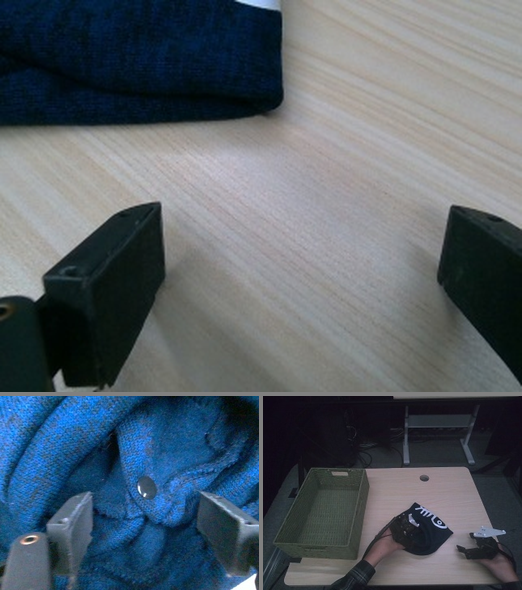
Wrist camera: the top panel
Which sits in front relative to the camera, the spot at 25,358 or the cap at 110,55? The spot at 25,358.
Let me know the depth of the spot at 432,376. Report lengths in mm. ~94 millimeters.
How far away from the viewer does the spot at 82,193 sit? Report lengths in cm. ~12.2 centimeters.
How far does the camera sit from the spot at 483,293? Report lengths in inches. ~2.9 inches.
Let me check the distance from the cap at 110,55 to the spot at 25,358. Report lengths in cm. ~10.5 centimeters.
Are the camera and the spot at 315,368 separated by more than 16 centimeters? No.
